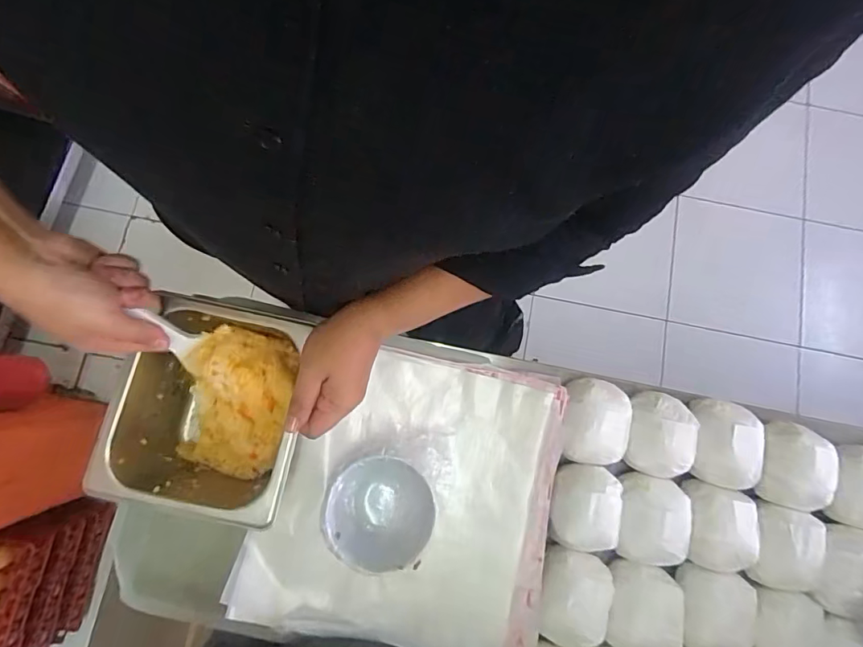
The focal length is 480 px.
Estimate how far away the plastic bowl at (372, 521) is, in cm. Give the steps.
Edges: (378, 454), (378, 573)
Real size ≈ 11.3 cm
Size in the image = 573 − 454 = 119 px
Depth = focal length × real size / size in the image = 480 × 11.3 / 119 = 45.6 cm
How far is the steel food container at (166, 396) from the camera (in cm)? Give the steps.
Edges: (226, 304), (179, 509)
Real size ≈ 19.8 cm
Size in the image = √((226 − 179)² + (509 − 304)²) = 210 px
Depth = focal length × real size / size in the image = 480 × 19.8 / 210 = 45.3 cm
